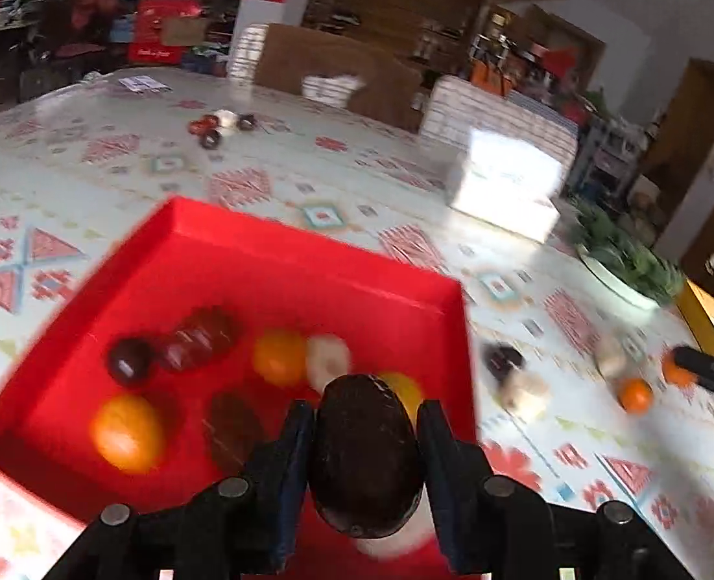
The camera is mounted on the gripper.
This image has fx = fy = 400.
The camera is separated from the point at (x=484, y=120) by 35.4 inches.
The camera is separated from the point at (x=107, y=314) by 8.6 inches.
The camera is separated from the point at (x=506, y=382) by 10.3 inches.
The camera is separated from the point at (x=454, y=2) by 127.5 inches.
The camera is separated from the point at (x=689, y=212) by 90.0 inches.
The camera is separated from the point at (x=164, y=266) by 10.5 inches.
